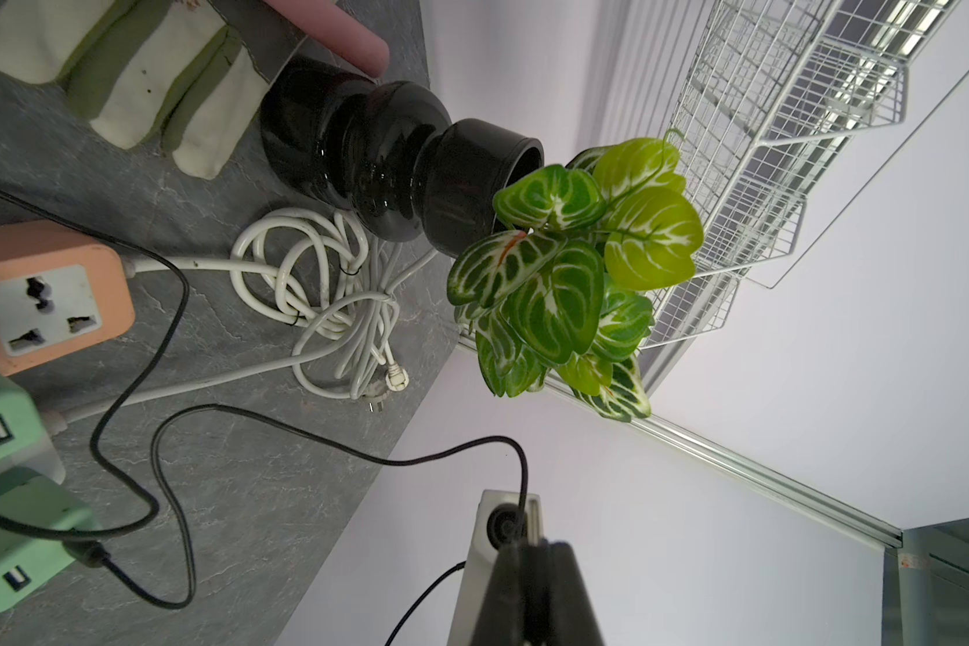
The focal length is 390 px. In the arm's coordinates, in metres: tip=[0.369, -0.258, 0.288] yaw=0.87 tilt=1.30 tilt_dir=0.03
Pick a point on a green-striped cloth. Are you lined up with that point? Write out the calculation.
Green-striped cloth: at (130, 71)
Spot straight below the gripper: left of the image
Offset right in the image ≈ 0.105 m
Offset up in the image ≈ -0.036 m
Image right, in the arm's axes = (cos(yaw), sin(yaw)) = (cos(0.87), sin(0.87)) = (0.645, 0.764)
Image up, in the arm's axes = (-sin(yaw), cos(yaw)) = (-0.764, 0.645)
Move = offset right × image right + offset up × image up = 0.105 × (0.645, 0.764) + (-0.036) × (-0.764, 0.645) = (0.095, 0.057) m
Target = tip + move = (0.369, -0.258) + (0.095, 0.057) = (0.464, -0.201) m
Length of the move = √(0.095² + 0.057²) = 0.111 m
Lined up (within 0.02 m)? 0.111 ≥ 0.02, so no
